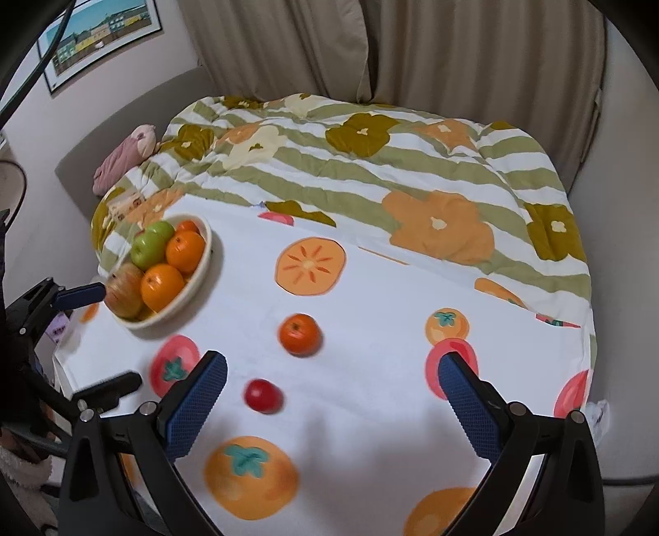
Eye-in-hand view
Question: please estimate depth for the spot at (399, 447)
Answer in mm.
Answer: approximately 181 millimeters

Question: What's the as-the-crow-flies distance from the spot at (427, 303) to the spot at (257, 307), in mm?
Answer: approximately 185 millimeters

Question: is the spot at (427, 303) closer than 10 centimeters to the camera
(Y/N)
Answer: N

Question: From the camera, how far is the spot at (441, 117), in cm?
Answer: approximately 85.9 centimeters

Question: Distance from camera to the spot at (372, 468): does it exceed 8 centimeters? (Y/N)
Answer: Y

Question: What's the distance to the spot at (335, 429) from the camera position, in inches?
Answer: approximately 7.8 inches

